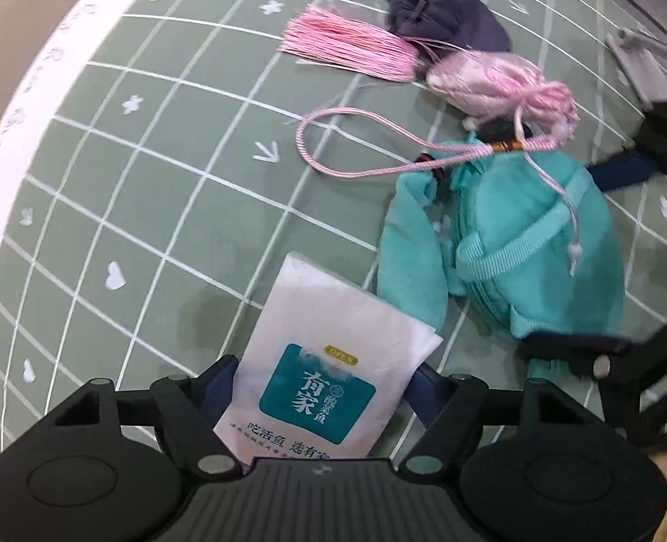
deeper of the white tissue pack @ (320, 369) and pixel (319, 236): Pixel (319, 236).
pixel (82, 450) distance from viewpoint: 5.1 centimeters.
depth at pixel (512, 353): 13.5 centimeters.
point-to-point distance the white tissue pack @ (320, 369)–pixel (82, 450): 8.2 centimeters.
